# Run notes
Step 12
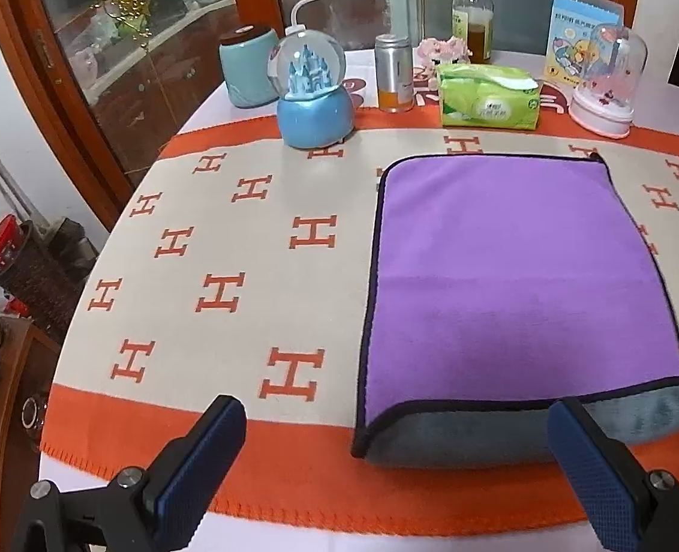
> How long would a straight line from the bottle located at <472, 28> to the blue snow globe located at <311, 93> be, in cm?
34.6 cm
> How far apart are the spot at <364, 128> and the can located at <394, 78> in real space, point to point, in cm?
8.5 cm
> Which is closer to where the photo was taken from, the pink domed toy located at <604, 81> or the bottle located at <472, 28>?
the pink domed toy
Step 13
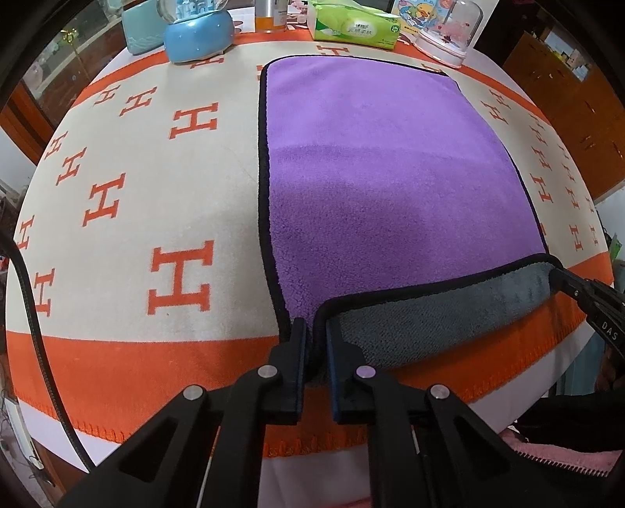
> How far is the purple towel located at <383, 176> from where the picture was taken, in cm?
16.7 cm
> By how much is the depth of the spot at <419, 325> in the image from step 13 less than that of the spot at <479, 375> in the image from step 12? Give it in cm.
12.0 cm
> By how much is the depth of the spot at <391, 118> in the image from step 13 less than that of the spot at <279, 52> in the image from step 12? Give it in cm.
18.9 cm
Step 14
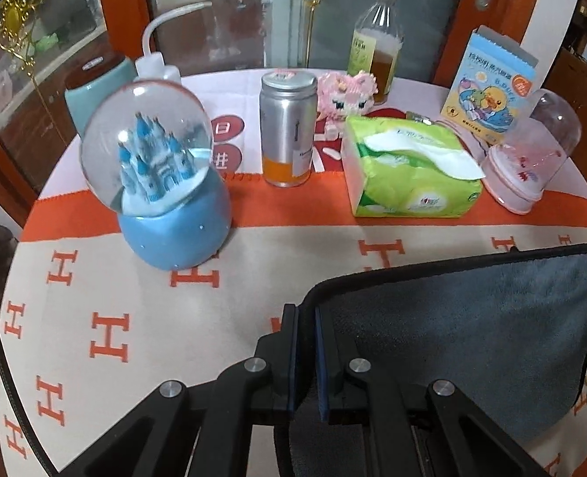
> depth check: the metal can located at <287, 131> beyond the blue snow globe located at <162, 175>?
yes
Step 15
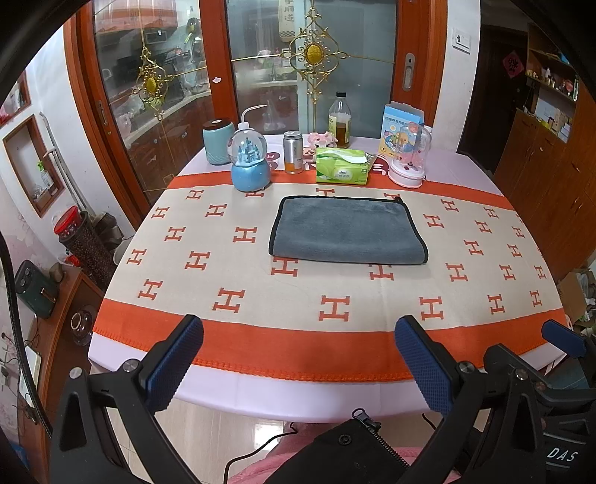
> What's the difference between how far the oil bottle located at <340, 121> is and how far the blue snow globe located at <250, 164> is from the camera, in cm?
12.7 cm
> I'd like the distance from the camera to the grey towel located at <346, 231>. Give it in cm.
45.1 cm
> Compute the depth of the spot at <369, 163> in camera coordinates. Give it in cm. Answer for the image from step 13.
16.9 cm
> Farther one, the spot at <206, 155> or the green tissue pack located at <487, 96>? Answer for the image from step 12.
the spot at <206, 155>
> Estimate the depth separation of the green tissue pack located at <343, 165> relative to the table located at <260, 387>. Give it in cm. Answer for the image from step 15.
25.3 cm
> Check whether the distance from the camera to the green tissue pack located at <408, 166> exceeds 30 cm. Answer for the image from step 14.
no
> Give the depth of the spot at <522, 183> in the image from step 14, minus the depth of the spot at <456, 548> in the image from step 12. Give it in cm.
7.0 cm
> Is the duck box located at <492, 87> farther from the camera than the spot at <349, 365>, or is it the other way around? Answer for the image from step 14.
the duck box located at <492, 87>
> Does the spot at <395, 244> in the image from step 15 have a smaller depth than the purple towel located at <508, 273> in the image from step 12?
no
